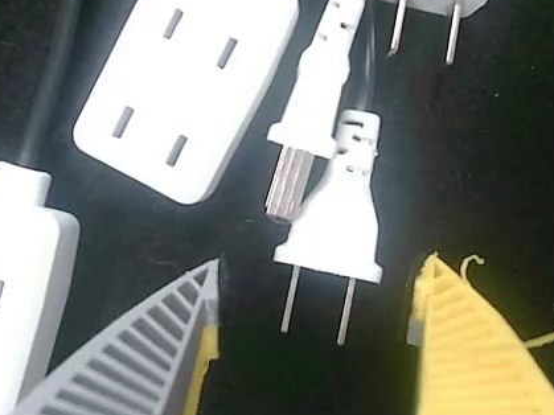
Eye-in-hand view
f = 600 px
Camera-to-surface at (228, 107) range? 11.9 cm
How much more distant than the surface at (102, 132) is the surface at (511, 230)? 2.5 cm
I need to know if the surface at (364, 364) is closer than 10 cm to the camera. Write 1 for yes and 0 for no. 0
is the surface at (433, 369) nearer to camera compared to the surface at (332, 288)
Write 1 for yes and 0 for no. 1
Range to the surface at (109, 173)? 13.9 cm
